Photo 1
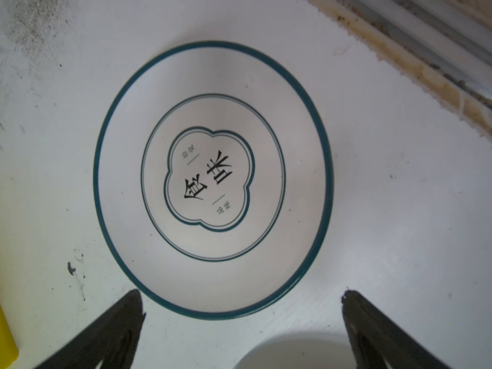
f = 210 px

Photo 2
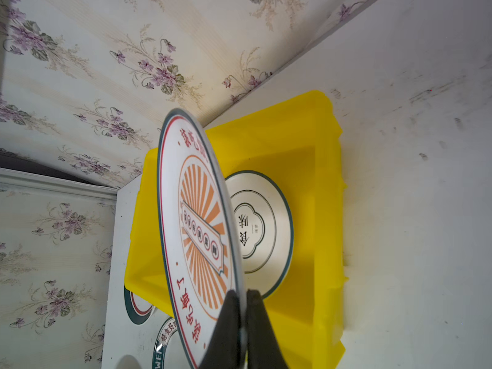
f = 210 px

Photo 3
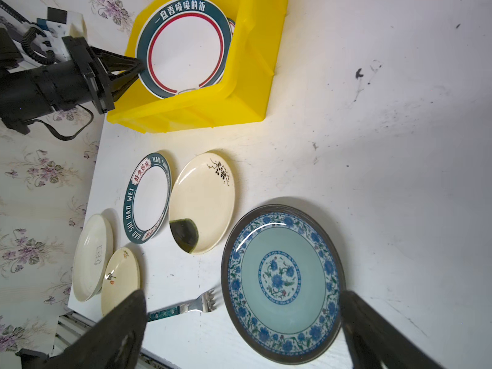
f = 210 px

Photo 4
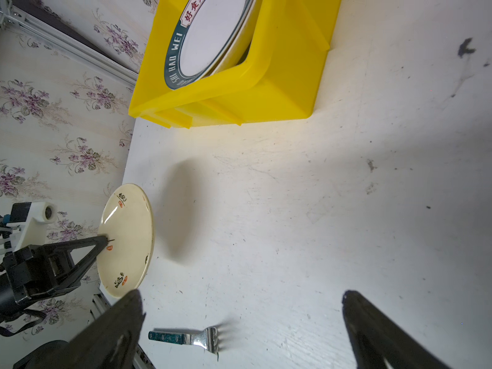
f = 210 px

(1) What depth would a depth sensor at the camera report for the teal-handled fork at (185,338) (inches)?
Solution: Estimated at 10.9 inches.
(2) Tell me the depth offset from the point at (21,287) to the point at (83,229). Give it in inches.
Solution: Around 16.2 inches, I think.
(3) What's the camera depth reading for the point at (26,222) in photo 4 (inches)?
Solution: It's 12.0 inches away.
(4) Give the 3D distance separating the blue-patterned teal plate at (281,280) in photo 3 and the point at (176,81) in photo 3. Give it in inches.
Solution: Straight line: 13.1 inches.
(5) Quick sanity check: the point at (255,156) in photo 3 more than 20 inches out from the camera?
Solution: nope
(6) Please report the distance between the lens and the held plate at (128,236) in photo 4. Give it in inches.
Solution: Close to 12.2 inches.
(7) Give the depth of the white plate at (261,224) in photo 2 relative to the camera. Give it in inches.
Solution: Depth: 11.7 inches.
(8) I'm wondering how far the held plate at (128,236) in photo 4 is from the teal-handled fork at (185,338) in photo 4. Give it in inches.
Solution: 6.2 inches
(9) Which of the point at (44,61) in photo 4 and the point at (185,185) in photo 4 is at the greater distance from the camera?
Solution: My answer is the point at (44,61) in photo 4.
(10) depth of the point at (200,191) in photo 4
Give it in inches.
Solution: About 13.2 inches.
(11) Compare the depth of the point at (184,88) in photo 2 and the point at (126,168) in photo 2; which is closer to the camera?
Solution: The point at (184,88) in photo 2.
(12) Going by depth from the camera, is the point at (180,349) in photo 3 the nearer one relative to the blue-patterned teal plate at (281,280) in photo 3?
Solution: nope
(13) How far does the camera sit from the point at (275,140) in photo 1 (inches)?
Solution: About 5.8 inches from the camera.
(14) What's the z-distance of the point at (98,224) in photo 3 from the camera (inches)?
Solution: Roughly 21.8 inches from the viewpoint.
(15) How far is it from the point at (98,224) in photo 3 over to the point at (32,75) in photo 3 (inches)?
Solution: I'd say 15.2 inches.
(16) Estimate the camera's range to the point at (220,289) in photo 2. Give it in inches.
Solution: That's 5.4 inches.
